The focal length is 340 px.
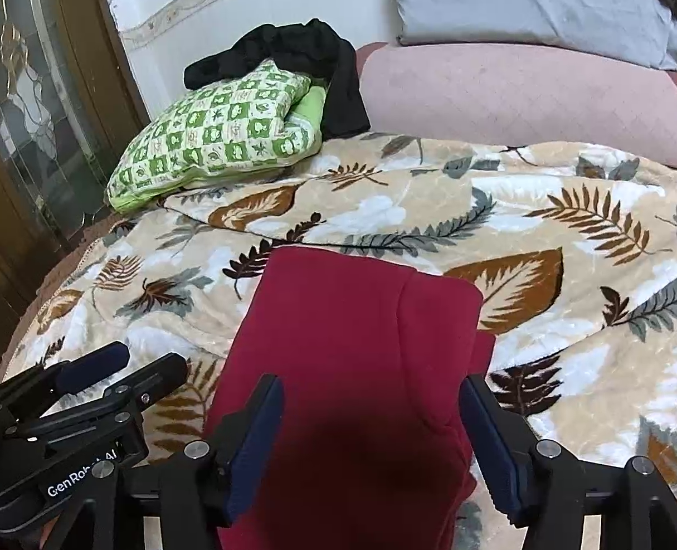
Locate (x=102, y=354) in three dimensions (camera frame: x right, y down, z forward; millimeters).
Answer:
(-152, 48, 178)

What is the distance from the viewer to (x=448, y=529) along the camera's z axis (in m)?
0.129

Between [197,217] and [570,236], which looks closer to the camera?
[570,236]

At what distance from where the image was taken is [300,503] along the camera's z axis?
149 millimetres

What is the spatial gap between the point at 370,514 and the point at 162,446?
0.220 meters

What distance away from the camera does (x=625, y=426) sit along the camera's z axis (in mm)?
172

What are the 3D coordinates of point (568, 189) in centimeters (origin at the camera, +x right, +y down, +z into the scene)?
(30.4, -12.0, 37.5)

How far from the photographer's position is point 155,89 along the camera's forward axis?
1040 mm

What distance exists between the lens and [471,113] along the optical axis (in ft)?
1.646

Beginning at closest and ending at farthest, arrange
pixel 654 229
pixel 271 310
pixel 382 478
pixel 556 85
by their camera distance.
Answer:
pixel 382 478 < pixel 271 310 < pixel 654 229 < pixel 556 85

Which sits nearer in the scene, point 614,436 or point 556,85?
point 614,436

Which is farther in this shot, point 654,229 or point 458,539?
point 654,229

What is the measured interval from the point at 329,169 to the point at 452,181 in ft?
0.833

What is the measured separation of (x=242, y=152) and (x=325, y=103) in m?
0.197

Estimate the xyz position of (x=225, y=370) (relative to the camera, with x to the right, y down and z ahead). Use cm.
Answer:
(-8.2, 6.7, 23.0)

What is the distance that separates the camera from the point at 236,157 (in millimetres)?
567

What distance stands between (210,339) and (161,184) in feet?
1.451

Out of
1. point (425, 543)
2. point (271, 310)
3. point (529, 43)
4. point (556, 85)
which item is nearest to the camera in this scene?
point (425, 543)

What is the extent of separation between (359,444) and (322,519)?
48 millimetres

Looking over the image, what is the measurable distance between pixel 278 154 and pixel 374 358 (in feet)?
1.455

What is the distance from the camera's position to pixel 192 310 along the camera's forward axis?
0.392 meters

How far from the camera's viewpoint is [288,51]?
596 mm

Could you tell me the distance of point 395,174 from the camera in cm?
47.5
